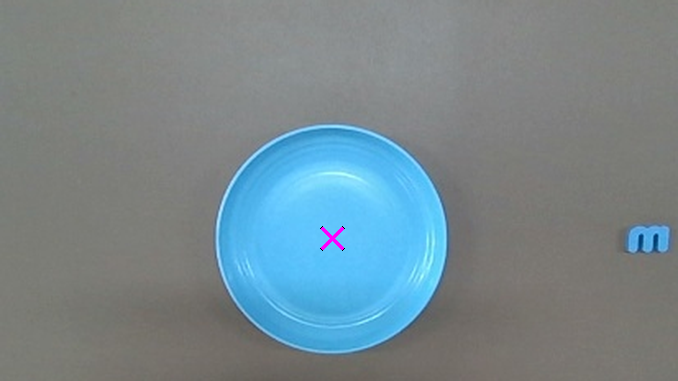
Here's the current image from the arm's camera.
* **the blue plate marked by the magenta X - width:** 19.7 cm
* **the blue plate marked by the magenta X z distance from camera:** 55.9 cm
